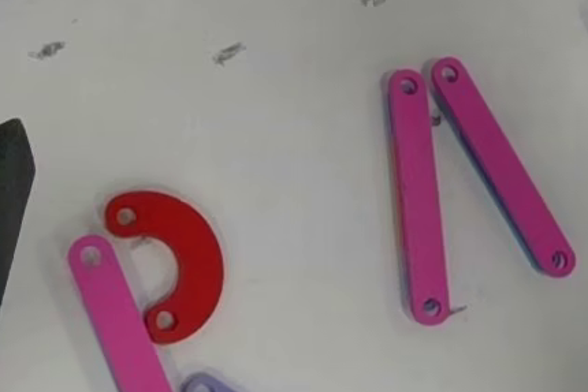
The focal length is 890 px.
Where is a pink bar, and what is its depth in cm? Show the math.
Position in the image: (405, 90)
Endpoints: (405, 69), (430, 325)
Apparent span = sqrt((430 - 405)^2 + (325 - 69)^2) = 257 px
Actual span ≈ 13.1 cm
Depth = focal length * actual span / apparent span = 890 * 13.1 / 257 = 45.4 cm
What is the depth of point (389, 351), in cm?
43.0
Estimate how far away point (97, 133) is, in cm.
41.0
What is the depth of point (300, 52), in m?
0.451
